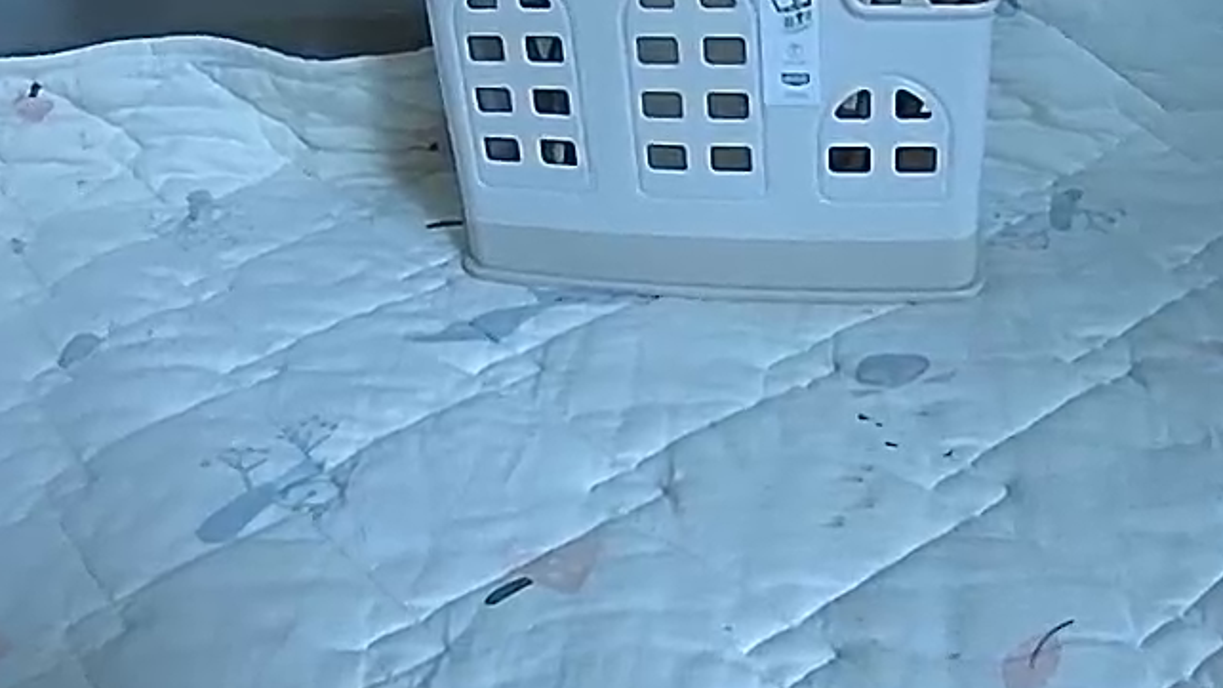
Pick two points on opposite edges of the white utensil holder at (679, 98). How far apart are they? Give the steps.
Real span ≈ 18.9 cm
Edges: (442, 96), (987, 96)
Span in pixels = 987 − 442 = 545 px
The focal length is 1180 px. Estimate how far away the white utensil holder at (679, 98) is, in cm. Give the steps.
Depth = focal length × real span ÷ span in pixels = 1180 × 18.9 ÷ 545 = 40.9 cm
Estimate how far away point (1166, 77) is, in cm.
46.3
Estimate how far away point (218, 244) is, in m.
0.486
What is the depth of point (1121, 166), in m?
0.473
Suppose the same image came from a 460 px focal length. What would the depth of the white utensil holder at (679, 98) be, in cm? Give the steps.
Depth = focal length × real span ÷ span in pixels = 460 × 18.9 ÷ 545 = 16.0 cm
